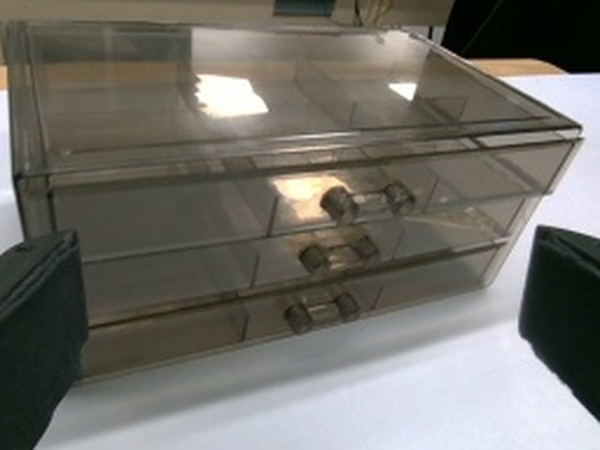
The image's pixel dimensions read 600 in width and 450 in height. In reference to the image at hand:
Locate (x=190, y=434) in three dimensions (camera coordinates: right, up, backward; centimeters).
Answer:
(-4.3, -8.3, -19.6)

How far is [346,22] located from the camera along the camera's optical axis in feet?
5.28

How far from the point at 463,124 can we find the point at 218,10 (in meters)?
1.36

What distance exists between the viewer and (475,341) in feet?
0.88

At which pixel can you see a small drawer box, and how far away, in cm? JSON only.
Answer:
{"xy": [283, 187], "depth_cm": 17.6}

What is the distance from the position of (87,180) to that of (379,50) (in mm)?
214

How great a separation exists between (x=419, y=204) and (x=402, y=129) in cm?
3.1

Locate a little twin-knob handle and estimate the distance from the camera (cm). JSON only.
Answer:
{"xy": [360, 199], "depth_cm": 19.0}

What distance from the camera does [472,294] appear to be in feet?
0.97

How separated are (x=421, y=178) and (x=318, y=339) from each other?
9.4cm

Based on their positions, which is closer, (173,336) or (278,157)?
(278,157)

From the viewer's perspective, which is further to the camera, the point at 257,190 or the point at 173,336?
the point at 173,336

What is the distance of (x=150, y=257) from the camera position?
0.572ft

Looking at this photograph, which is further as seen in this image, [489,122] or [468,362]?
[468,362]

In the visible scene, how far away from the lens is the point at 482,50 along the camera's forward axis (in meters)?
1.56

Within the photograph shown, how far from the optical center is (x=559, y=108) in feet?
1.83

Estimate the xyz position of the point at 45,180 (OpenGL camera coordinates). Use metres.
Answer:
(-0.072, 0.013, -0.136)

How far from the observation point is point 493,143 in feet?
0.70

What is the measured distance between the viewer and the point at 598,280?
0.08 m
